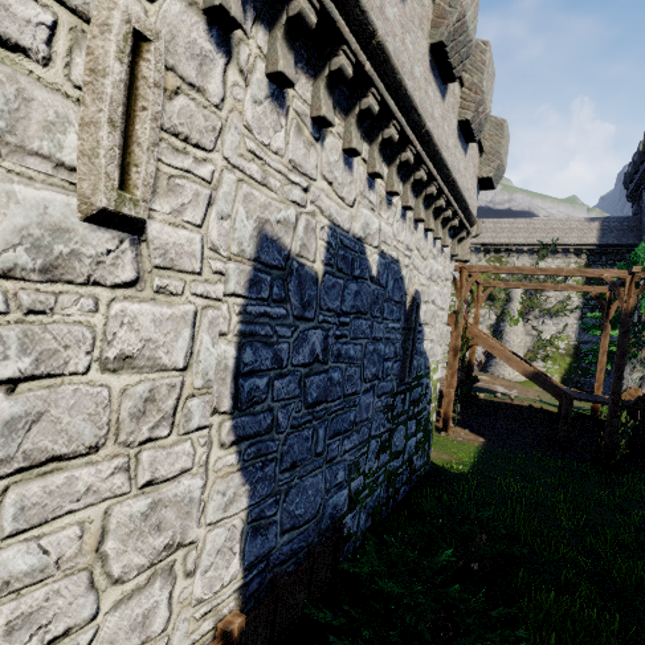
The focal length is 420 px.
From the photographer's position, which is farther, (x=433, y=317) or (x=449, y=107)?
(x=433, y=317)

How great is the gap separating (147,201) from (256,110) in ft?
6.39

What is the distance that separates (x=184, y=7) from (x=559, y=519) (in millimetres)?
13694

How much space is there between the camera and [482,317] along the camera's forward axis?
46.2m

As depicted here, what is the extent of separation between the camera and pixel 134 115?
9.91 feet

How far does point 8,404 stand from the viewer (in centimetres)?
249

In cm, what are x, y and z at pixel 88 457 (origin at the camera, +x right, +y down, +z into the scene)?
(-175, 101, 302)

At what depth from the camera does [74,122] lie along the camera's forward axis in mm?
2705

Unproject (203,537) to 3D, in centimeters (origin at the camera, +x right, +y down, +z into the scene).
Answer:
(-127, 227, 435)

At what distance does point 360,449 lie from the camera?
8402mm

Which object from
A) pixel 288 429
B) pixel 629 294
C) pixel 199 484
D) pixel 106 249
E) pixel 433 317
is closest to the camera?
pixel 106 249

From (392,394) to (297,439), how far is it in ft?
14.4

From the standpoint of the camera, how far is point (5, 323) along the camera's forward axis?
8.00 ft

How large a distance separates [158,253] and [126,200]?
557 mm

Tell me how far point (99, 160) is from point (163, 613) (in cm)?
402

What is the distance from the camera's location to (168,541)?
3853 millimetres

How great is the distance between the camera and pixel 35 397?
2.63m

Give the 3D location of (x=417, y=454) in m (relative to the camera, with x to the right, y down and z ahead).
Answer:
(2.83, 4.02, 12.96)

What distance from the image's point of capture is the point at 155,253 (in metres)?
3.40

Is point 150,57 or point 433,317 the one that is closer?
point 150,57

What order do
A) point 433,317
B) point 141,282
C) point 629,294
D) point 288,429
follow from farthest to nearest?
point 629,294, point 433,317, point 288,429, point 141,282

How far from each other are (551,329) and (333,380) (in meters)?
42.7

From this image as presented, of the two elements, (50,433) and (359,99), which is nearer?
(50,433)
